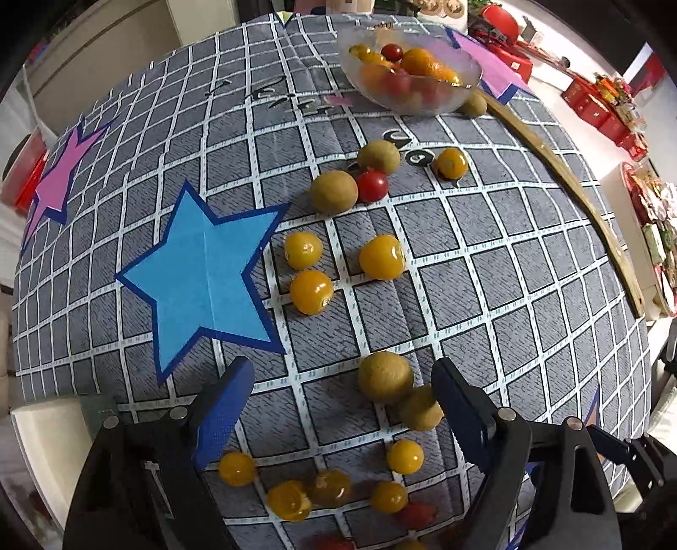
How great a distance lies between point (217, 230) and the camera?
147 mm

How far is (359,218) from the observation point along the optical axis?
150 mm

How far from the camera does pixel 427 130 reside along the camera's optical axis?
174 millimetres

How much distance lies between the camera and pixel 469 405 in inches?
2.91

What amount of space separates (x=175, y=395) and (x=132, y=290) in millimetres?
77

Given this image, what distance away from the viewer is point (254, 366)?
12.9cm

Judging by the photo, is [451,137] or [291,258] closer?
[291,258]

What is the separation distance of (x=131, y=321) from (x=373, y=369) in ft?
0.508

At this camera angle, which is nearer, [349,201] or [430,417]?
[430,417]

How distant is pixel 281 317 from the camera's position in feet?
0.448

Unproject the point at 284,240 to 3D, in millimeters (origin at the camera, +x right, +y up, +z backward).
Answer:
(-33, 28, -146)

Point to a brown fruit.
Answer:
(385,375)

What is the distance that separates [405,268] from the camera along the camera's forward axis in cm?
14.4

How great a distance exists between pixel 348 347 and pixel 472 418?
76mm

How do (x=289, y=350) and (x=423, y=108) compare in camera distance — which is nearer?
(x=289, y=350)

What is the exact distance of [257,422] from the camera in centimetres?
12.2

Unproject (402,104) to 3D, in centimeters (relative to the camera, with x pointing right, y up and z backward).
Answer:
(4.6, 14.0, -15.8)

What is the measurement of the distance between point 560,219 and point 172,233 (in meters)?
0.303
